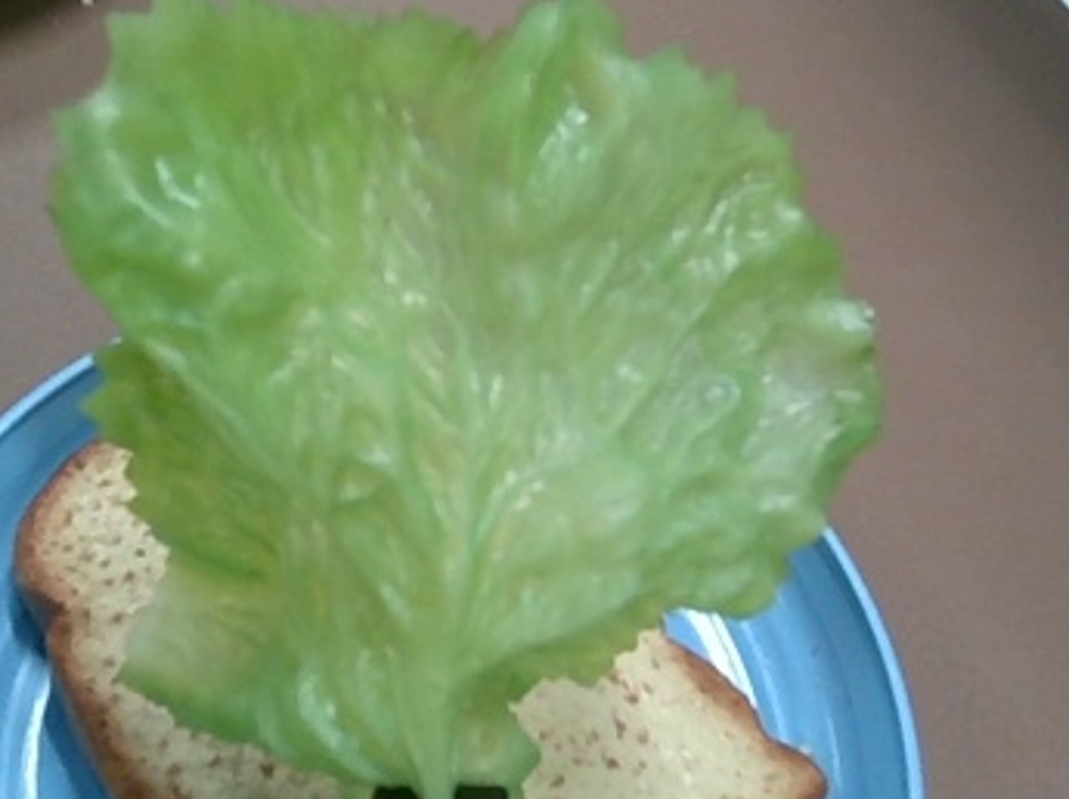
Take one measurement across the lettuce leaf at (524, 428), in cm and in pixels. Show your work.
True size ≈ 10.2 cm
Opposite edges: (53, 185), (788, 565)
Apparent size = √((788 - 53)² + (565 - 185)²) = 827 px
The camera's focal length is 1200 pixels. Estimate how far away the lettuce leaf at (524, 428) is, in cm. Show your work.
Distance from the camera = focal length × true size / apparent size = 1200 × 10.2 / 827 = 14.8 cm
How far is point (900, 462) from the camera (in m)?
0.310
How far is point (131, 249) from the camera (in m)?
0.140
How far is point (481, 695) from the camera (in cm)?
14.5
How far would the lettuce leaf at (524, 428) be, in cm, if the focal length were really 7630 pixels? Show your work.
Distance from the camera = focal length × true size / apparent size = 7630 × 10.2 / 827 = 94.1 cm
